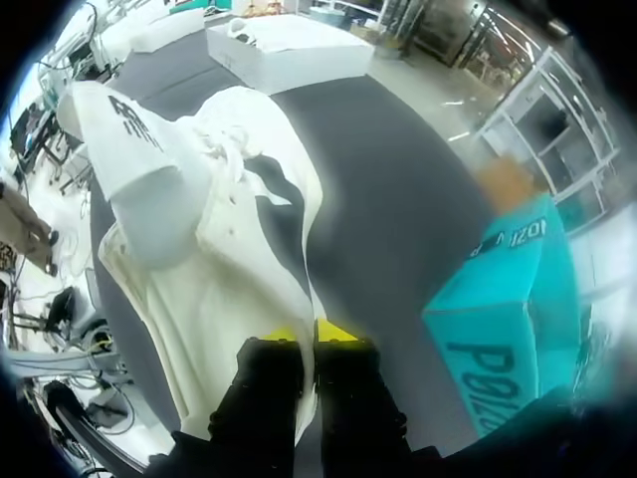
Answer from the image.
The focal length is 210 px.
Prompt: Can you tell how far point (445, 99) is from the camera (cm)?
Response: 195.8 centimetres

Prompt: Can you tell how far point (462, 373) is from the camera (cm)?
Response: 18.6 centimetres

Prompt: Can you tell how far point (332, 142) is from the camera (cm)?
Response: 30.6 centimetres

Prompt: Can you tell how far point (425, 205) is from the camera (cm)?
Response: 29.3 centimetres

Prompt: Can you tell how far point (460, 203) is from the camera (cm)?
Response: 30.9 centimetres

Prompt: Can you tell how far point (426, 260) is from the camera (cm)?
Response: 26.5 centimetres

